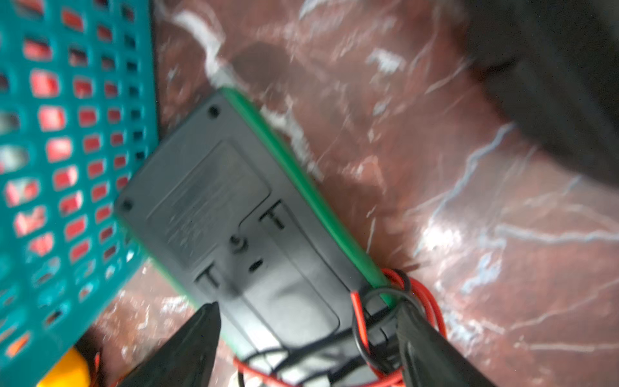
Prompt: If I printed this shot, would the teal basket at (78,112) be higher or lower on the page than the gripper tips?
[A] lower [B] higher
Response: [B]

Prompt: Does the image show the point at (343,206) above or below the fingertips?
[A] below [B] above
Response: [B]

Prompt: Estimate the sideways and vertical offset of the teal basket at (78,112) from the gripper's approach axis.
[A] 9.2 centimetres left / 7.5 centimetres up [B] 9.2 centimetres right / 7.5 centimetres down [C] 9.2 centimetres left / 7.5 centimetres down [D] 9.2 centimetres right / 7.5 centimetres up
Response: [A]

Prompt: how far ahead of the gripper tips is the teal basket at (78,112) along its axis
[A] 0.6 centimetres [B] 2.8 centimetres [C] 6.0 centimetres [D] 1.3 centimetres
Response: [B]

